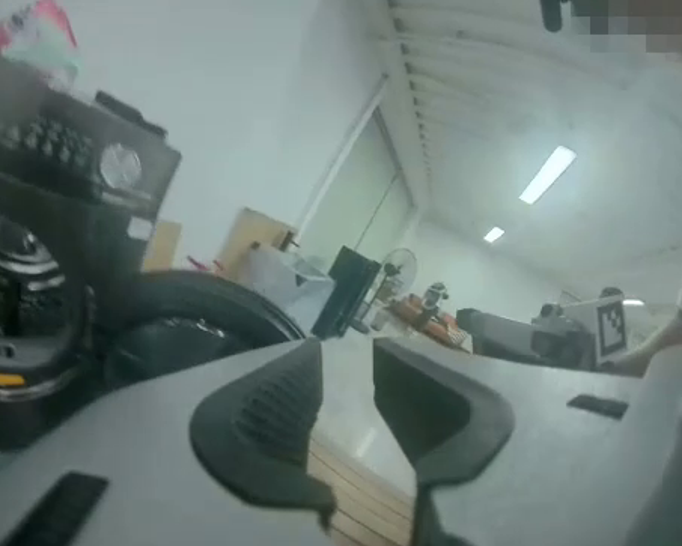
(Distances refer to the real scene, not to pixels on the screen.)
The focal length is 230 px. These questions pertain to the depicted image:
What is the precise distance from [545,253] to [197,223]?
5.934 metres

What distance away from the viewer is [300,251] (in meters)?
2.572

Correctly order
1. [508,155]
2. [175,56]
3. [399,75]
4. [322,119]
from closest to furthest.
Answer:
[175,56], [322,119], [399,75], [508,155]

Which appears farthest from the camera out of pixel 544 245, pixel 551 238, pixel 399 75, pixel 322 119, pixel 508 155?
pixel 544 245

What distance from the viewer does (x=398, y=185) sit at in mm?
3892

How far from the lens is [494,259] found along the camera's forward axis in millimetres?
5053

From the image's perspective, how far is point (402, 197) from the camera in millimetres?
4365

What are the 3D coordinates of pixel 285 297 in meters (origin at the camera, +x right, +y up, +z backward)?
(-0.359, -0.161, -1.466)

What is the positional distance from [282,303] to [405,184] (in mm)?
3697

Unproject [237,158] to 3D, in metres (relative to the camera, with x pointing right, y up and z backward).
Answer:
(-0.638, 0.670, -1.182)

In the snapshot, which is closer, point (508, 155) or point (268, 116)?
point (268, 116)

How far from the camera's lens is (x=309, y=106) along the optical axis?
131.9 cm

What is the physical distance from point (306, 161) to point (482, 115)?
188.5 centimetres

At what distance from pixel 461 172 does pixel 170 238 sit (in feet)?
12.474

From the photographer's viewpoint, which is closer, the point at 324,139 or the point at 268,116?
the point at 268,116

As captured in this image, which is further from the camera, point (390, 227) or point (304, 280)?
point (390, 227)

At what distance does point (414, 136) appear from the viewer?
2.739 metres

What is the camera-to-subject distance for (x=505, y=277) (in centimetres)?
493.7

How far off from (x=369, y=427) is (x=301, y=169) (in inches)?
82.88

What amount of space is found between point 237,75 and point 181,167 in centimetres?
57.8

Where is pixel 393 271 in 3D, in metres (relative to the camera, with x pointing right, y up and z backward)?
(0.836, 0.013, -3.575)

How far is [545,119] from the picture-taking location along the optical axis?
4.158ft

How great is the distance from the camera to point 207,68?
72.1cm
